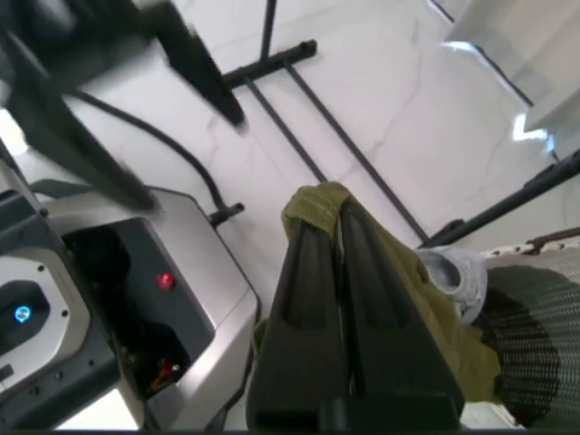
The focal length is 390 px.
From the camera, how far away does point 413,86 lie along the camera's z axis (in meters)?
1.28

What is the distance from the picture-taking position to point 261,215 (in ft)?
3.37

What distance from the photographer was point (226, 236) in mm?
986

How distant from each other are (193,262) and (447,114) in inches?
38.52

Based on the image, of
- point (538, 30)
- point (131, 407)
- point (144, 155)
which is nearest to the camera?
point (131, 407)

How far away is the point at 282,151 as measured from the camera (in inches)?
43.57

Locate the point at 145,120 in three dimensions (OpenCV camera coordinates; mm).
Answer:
(-393, -265, 1068)

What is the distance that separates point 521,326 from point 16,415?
0.96 meters

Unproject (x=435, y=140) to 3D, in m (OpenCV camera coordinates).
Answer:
(0.457, -0.240, 1.216)

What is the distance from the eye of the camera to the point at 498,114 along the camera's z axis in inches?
51.08

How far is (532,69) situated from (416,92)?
1.283 ft

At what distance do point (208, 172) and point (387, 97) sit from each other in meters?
0.63

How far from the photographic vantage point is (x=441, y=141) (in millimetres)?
1217

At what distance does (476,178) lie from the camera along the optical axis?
1190 millimetres

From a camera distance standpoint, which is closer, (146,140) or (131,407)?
(131,407)

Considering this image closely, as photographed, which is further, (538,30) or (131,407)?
(538,30)

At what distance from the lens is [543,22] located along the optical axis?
116.9 cm

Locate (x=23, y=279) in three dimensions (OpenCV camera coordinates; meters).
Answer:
(-0.298, 0.070, 0.437)

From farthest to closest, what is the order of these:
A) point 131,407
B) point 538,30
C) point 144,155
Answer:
point 538,30
point 144,155
point 131,407

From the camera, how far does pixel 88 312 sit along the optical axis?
1.465 ft

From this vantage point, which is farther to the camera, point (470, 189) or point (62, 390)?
point (470, 189)

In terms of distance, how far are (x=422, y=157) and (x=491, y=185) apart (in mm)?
233

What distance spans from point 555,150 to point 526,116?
146mm
